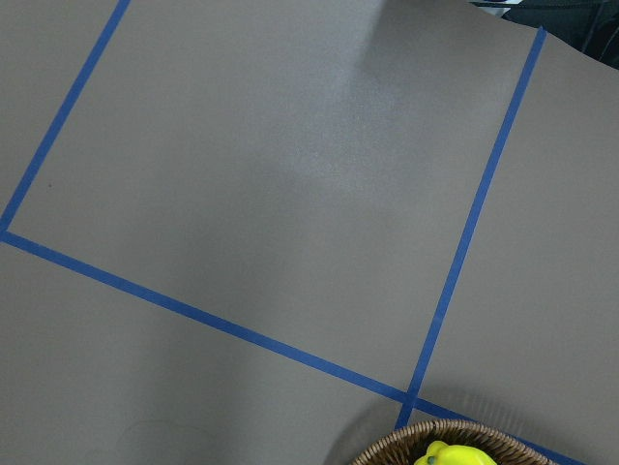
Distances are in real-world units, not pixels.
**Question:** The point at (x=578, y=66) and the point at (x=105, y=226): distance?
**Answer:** 50.6 centimetres.

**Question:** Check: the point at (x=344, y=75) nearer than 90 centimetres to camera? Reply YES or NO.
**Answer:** YES.

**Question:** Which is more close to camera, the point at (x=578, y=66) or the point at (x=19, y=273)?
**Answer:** The point at (x=19, y=273).

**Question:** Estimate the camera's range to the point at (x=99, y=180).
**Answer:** 41.2 centimetres.

